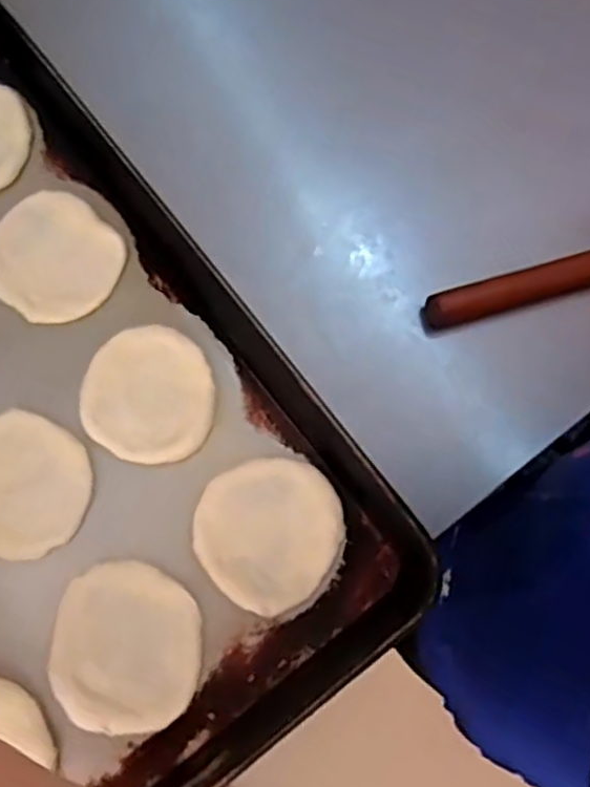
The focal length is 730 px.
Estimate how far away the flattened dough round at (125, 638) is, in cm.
48.7
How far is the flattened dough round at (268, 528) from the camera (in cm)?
51.0
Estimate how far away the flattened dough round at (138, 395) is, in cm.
53.8
